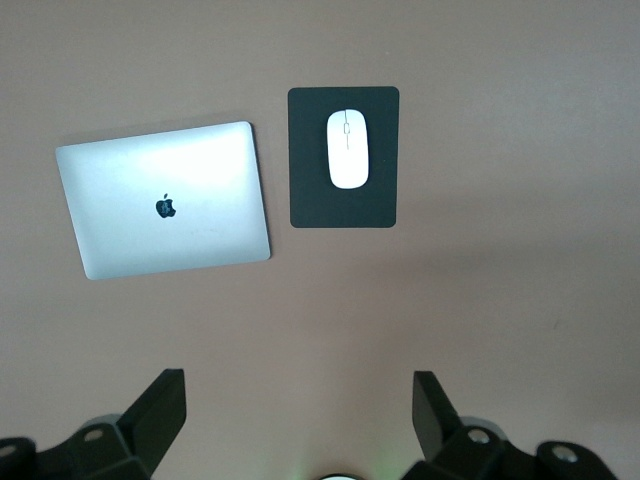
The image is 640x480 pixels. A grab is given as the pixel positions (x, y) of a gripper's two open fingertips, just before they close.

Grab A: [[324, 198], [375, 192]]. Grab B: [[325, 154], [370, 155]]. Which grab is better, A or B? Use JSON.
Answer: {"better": "B", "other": "misses"}

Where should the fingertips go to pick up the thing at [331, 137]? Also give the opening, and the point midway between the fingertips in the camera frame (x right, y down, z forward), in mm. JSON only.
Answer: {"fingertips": [[322, 152], [373, 148]], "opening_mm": 77, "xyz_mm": [37, -140, 579]}

